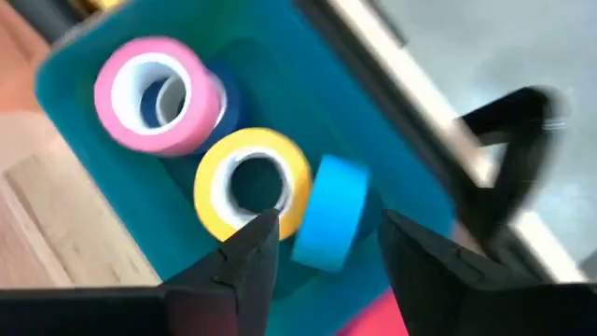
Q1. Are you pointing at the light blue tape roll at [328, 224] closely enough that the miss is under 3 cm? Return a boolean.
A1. True

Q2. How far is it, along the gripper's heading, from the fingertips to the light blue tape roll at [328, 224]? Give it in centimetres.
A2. ~2.9 cm

